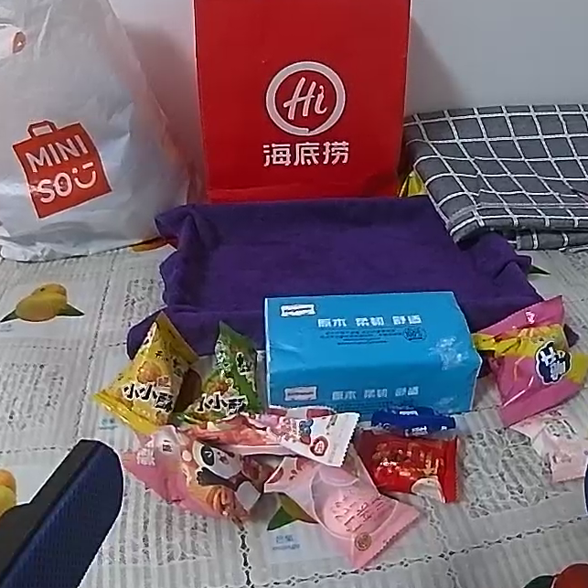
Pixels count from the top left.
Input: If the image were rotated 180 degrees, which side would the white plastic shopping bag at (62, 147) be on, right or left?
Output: right
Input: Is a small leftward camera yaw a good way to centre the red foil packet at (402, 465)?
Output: no
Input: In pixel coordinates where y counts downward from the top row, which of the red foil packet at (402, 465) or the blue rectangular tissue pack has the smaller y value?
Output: the blue rectangular tissue pack
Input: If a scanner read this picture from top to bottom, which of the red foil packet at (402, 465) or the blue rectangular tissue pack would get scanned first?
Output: the blue rectangular tissue pack
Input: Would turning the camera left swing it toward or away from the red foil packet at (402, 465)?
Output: away from
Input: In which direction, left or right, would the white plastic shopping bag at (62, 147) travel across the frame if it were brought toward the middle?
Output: right
